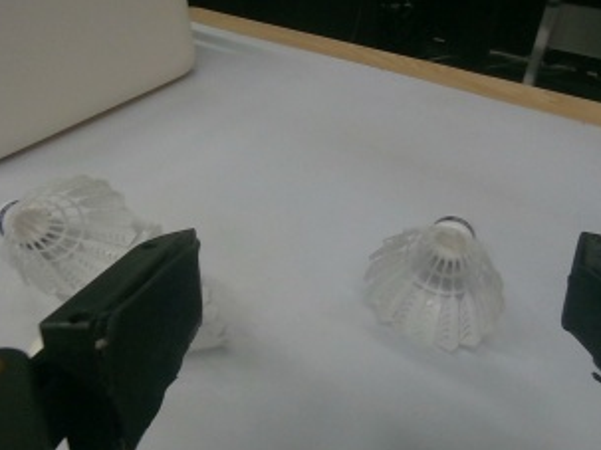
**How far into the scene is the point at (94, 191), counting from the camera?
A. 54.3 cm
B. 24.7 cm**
B

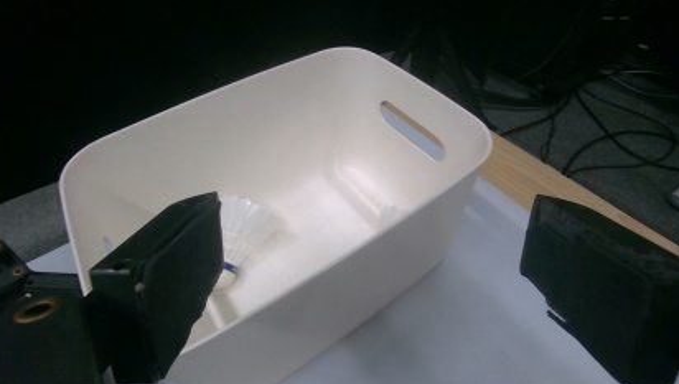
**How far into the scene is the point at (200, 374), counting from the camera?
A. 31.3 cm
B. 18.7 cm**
B

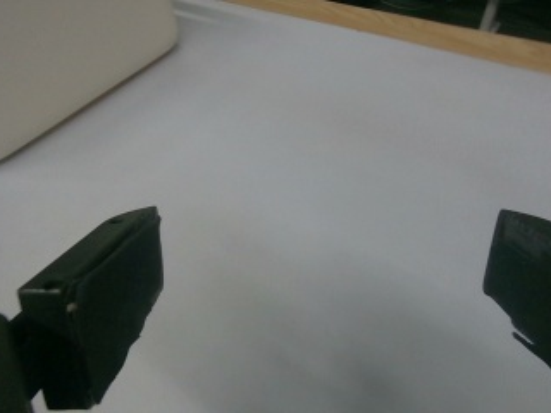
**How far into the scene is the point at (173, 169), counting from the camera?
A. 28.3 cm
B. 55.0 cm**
A

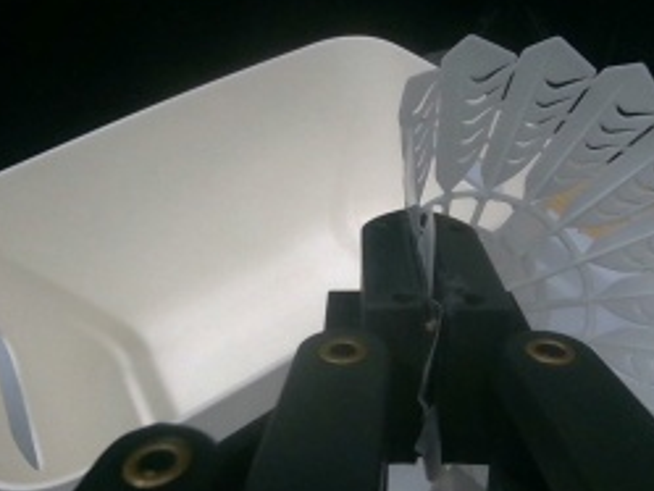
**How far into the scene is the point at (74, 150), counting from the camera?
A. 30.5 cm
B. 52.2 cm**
A

